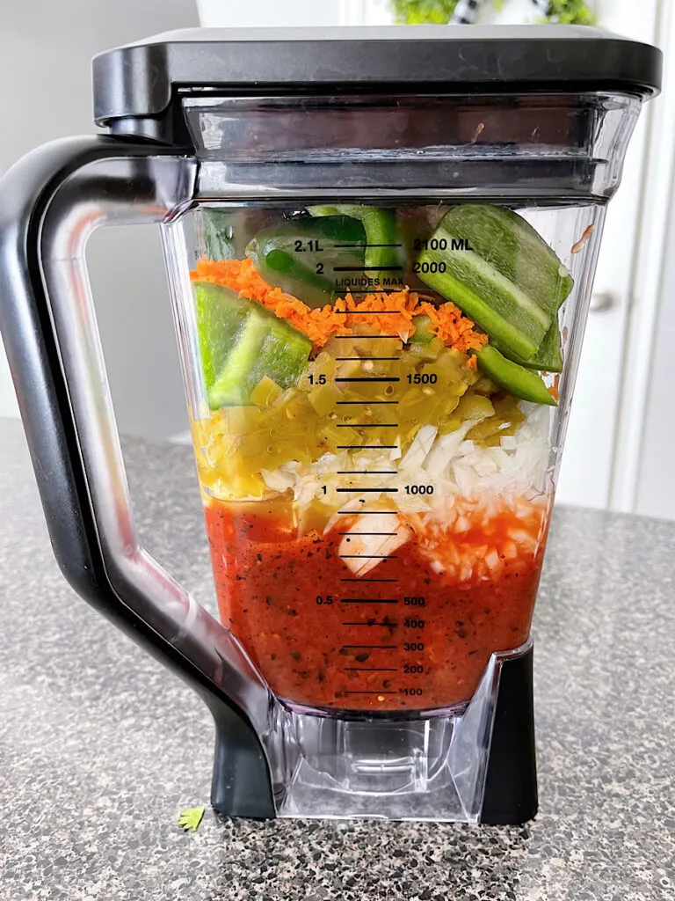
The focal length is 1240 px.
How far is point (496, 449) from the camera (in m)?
0.475
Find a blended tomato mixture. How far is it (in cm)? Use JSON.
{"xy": [373, 611], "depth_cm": 49.5}
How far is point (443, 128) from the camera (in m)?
0.433
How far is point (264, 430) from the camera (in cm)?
47.0
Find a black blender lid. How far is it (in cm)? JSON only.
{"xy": [368, 62], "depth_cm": 41.8}
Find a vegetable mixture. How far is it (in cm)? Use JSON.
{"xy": [378, 446], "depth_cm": 47.4}
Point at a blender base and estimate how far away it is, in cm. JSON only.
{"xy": [401, 759], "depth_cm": 52.3}
